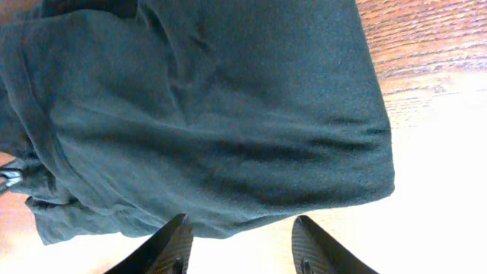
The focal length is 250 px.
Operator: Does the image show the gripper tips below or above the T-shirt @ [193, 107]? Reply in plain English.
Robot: The gripper tips appear below the T-shirt @ [193, 107] in the image.
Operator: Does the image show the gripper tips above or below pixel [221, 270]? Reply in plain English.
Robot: In the image, the gripper tips are above pixel [221, 270].
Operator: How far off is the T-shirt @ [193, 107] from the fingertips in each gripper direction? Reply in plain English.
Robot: In the end effector's own frame, reaching the T-shirt takes a move of 1 inch to the left, 1 inch up and 3 inches forward.
